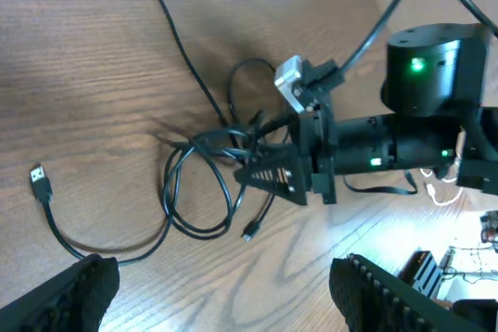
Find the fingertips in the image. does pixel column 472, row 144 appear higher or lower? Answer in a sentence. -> In the image, pixel column 472, row 144 appears higher than the fingertips.
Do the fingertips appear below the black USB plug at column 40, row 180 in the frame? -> Yes.
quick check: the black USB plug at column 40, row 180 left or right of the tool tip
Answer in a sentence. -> Relative to my fingers, the black USB plug at column 40, row 180 is on my left.
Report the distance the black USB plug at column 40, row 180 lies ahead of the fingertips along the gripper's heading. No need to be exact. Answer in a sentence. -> The fingertips would come level with the black USB plug at column 40, row 180 after a forward move of 17 cm.
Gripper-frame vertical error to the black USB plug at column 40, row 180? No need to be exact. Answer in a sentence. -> In the gripper frame, the vertical correction needed to align with the black USB plug at column 40, row 180 is 6 cm down.
